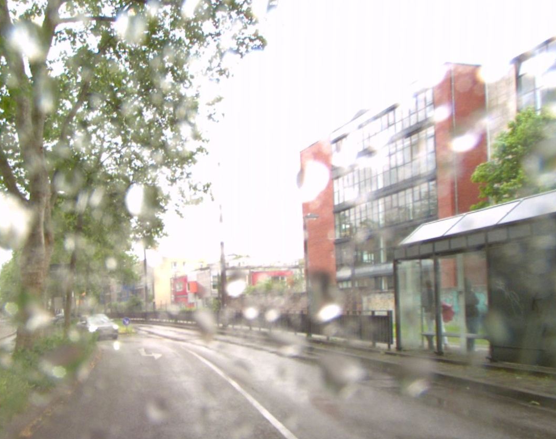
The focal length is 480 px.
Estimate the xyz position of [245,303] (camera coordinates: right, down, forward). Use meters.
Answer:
(-3.79, 8.97, 51.12)

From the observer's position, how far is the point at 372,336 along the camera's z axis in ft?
44.7

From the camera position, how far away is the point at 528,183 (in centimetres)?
2968

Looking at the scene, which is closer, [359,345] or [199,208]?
[359,345]

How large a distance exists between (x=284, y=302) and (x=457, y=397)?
34.4 meters

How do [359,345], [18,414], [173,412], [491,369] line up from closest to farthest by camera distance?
[18,414], [173,412], [491,369], [359,345]

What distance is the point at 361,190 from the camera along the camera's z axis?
46.6 meters

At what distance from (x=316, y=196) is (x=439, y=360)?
1642 inches

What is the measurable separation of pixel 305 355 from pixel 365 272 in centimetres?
3006

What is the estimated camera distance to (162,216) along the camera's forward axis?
21703 millimetres

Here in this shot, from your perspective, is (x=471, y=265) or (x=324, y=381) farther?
(x=471, y=265)

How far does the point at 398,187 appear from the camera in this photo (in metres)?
42.0

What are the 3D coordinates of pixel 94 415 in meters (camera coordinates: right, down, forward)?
(-2.84, 3.02, 6.65)

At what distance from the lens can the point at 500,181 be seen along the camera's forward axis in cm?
3165

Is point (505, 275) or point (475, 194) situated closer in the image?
point (505, 275)

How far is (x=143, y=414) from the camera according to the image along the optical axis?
670cm

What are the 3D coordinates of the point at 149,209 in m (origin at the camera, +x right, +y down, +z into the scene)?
(-5.14, -0.44, 18.52)

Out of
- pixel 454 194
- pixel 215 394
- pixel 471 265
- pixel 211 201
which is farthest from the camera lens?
pixel 454 194

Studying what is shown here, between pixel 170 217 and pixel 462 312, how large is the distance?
14.3 m

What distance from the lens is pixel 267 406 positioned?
7.66 meters

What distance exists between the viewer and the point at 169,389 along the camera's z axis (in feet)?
29.5

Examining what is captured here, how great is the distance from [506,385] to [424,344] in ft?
11.9

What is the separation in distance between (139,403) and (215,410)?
147 centimetres
